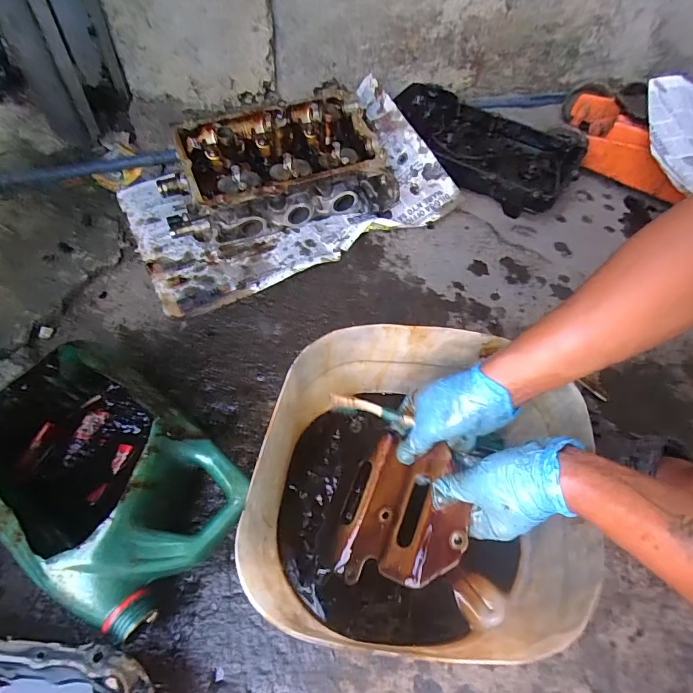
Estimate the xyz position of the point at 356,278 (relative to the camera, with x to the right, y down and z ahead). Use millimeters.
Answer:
(16, -111, 699)

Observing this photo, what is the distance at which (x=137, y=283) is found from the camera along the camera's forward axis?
680 millimetres

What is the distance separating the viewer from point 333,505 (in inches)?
19.33

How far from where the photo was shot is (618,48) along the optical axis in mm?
925

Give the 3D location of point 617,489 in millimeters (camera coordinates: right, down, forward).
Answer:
(195, 103, 310)

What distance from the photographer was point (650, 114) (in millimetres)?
744

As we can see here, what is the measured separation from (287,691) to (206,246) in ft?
1.992

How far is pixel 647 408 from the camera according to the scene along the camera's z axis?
63.3 centimetres

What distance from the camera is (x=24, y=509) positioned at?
1.806 ft

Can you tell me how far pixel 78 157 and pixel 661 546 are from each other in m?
0.953

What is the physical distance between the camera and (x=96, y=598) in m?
0.373

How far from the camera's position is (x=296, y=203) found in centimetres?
70.8

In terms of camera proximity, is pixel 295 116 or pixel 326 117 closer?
pixel 326 117

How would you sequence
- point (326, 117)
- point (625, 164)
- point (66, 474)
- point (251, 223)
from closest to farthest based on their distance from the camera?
1. point (66, 474)
2. point (326, 117)
3. point (251, 223)
4. point (625, 164)

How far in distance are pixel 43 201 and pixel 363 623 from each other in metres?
0.803

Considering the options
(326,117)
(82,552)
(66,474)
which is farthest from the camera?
(326,117)

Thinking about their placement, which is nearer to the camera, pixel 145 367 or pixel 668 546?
pixel 668 546

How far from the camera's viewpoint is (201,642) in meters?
0.436

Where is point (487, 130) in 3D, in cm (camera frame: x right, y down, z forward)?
(27.7, -42.4, 84.4)

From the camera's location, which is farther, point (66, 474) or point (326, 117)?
point (326, 117)

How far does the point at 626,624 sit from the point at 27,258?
932 mm

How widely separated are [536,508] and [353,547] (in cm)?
19.5

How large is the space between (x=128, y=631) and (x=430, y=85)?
1.014 metres
